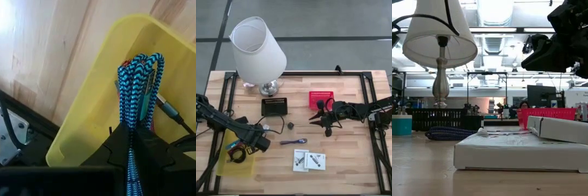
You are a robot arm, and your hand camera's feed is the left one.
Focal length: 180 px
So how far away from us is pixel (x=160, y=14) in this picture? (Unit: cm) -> 14.9
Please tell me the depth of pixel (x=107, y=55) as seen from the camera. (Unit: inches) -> 7.2
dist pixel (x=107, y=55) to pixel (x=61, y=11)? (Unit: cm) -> 6.4
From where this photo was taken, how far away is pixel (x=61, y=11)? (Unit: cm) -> 18.4
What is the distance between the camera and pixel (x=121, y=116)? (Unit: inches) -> 4.1
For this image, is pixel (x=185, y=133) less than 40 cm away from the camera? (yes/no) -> Yes
